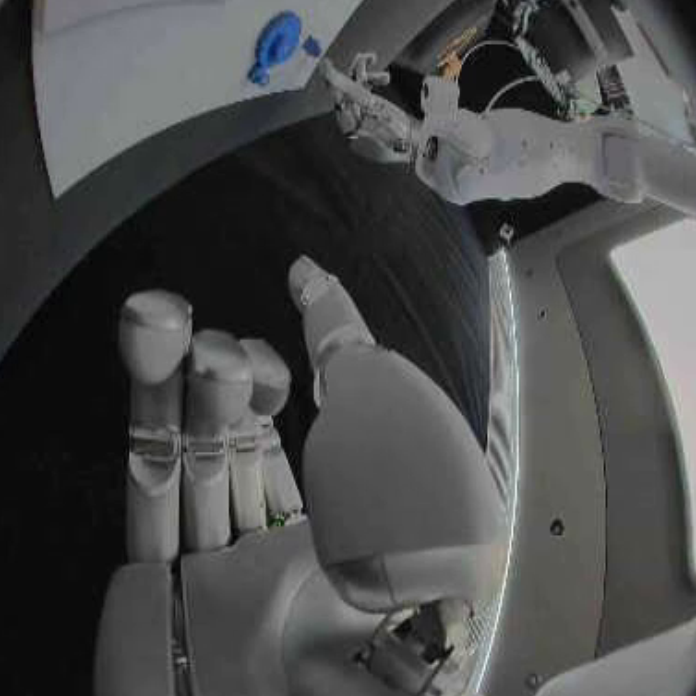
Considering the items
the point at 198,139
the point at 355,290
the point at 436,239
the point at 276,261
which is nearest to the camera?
the point at 198,139

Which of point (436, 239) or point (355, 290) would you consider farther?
point (436, 239)

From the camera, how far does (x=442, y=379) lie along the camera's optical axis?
1.257m

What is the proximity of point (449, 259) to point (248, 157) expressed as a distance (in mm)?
1470

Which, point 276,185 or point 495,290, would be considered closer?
point 276,185

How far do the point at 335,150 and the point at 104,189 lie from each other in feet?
3.743

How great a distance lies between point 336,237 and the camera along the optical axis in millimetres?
932

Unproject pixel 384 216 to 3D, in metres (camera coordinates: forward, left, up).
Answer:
(1.225, -0.199, 0.535)

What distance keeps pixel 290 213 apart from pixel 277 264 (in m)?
0.191

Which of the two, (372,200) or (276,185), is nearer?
(276,185)

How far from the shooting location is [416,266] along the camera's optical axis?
52.25 inches

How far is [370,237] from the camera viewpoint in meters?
1.086

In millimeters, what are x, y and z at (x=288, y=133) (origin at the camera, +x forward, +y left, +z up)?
(885, 215, 719)

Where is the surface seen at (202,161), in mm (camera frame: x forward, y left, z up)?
(277, 194, 218)

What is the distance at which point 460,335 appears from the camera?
1556mm

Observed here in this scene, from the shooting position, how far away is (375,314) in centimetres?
98.7

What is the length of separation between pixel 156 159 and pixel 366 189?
1128mm

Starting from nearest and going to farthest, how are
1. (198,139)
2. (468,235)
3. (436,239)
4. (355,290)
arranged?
(198,139) → (355,290) → (436,239) → (468,235)

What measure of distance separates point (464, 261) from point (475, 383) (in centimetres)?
86.9

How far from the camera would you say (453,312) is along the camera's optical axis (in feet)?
5.085

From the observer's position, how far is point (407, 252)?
1296mm

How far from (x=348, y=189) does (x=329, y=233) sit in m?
0.289

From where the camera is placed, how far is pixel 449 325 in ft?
4.796
